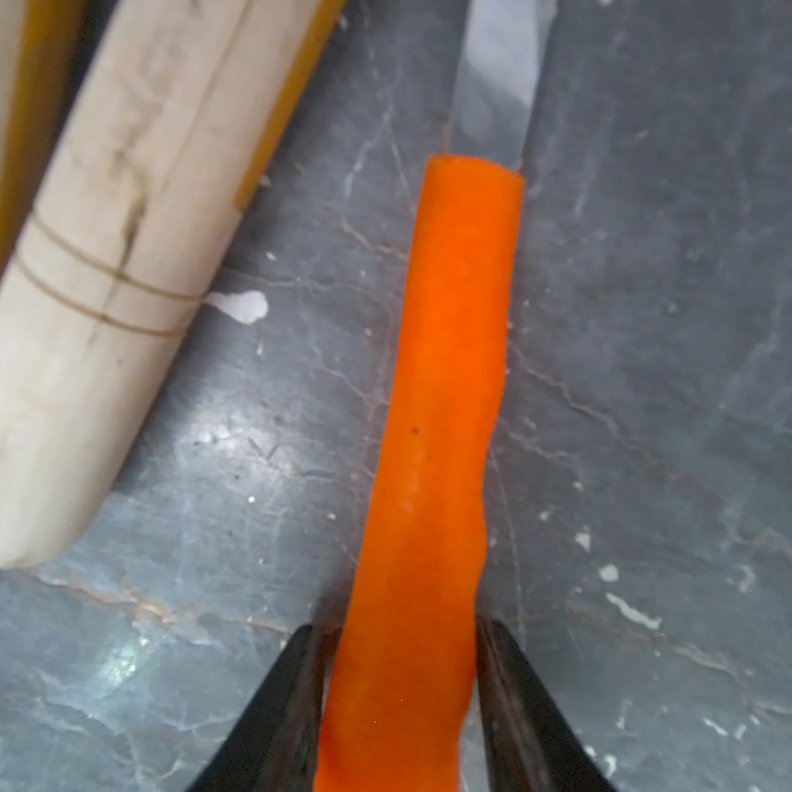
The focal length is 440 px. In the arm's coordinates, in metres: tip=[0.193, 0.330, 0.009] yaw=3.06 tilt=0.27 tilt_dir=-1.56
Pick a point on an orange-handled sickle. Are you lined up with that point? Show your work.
Orange-handled sickle: pixel (380, 744)
Where the gripper would land: (405, 648)
Offset right in the image ≈ -0.005 m
Offset up in the image ≈ -0.005 m
Image right, in the arm's axes = (cos(yaw), sin(yaw)) = (cos(3.06), sin(3.06)) = (-0.997, 0.082)
Image up, in the arm's axes = (-sin(yaw), cos(yaw)) = (-0.082, -0.997)
Move = offset right × image right + offset up × image up = -0.005 × (-0.997, 0.082) + (-0.005) × (-0.082, -0.997) = (0.005, 0.005) m
Goal = tip + move = (0.193, 0.330) + (0.005, 0.005) = (0.198, 0.335) m
Length of the move = √(0.005² + 0.005²) = 0.007 m
Lined up (within 0.02 m)? 0.007 < 0.02, so yes
